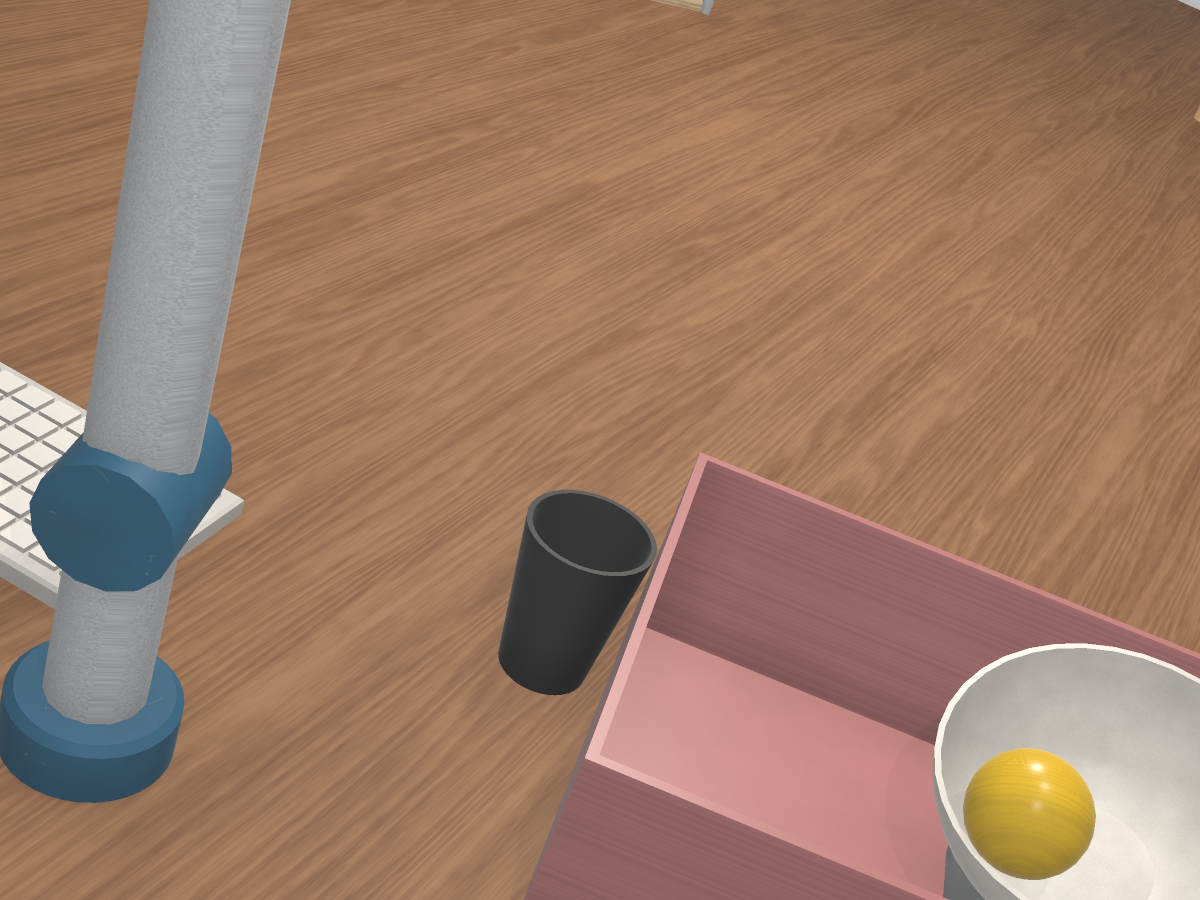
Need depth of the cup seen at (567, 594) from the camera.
812 mm
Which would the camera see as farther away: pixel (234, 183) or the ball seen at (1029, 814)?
the ball seen at (1029, 814)
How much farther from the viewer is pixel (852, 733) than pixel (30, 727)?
217 mm
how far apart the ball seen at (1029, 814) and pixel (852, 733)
216 mm
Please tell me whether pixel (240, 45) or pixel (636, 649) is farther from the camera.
pixel (636, 649)
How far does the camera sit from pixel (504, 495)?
996 mm
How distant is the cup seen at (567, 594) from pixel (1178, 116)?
1725 mm
